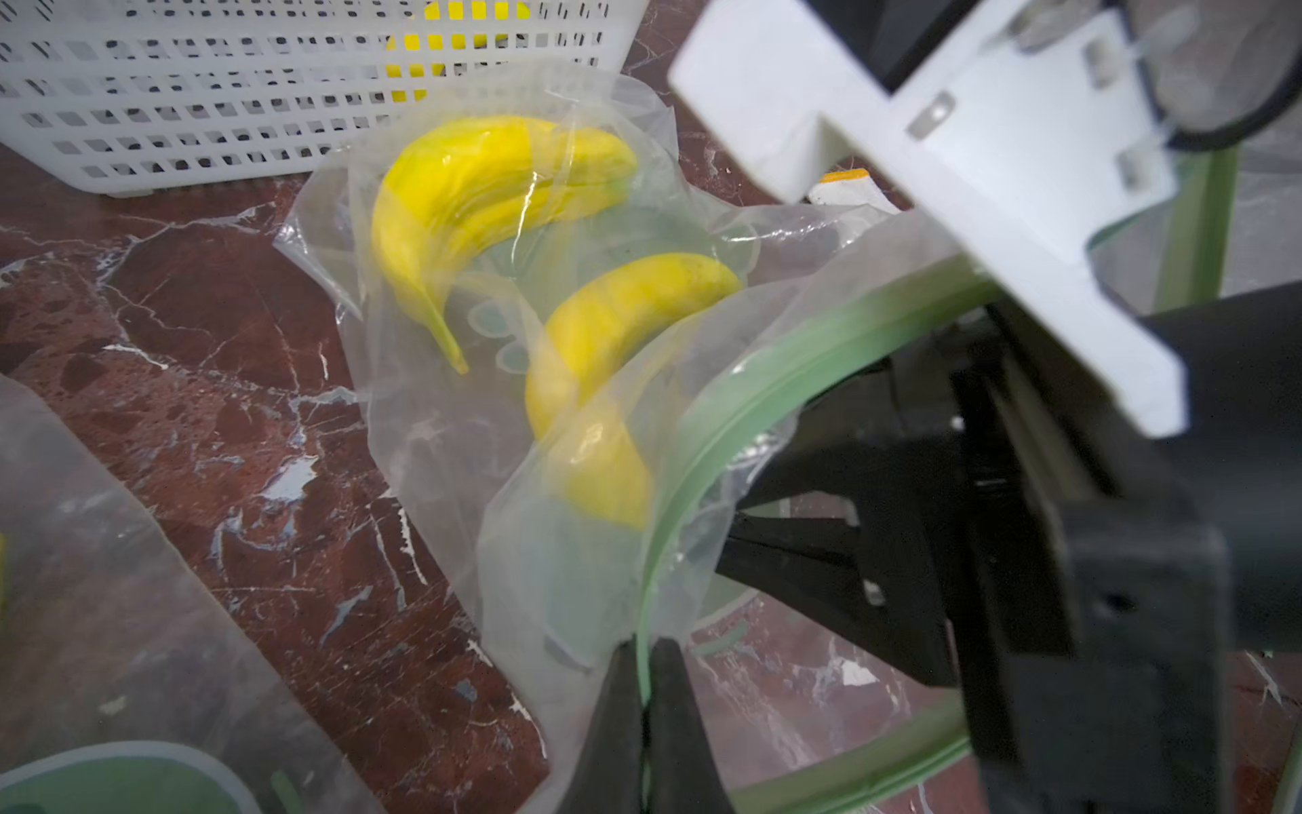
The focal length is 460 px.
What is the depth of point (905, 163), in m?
0.062
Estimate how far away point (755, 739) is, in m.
0.176
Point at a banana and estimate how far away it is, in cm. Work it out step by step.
Pixel: (463, 179)
Opposite edges: (399, 299), (558, 126)
Apparent size = √((558 - 399)² + (299 - 126)²) = 235 px
Real size ≈ 10.6 cm
Distance = focal length · real size / apparent size = 460 · 10.6 / 235 = 20.7 cm
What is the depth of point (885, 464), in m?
0.085
